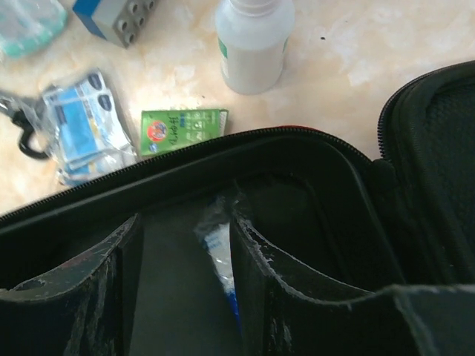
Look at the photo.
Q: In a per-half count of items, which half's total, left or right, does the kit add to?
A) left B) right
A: B
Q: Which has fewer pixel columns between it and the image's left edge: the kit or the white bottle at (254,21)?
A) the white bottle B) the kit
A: A
